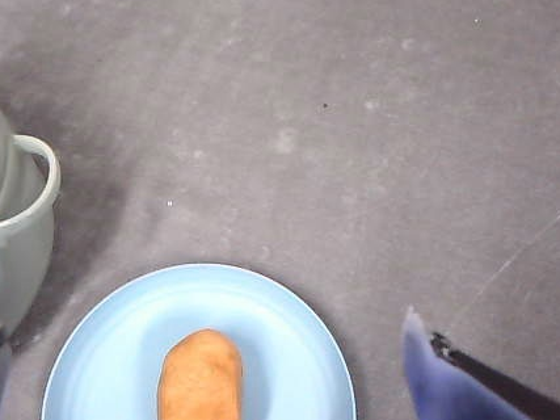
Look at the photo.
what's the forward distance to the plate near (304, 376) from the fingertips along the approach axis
approximately 0.219 meters
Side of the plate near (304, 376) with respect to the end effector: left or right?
right
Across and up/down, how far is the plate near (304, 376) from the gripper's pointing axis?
right by 0.065 meters, down by 0.165 meters
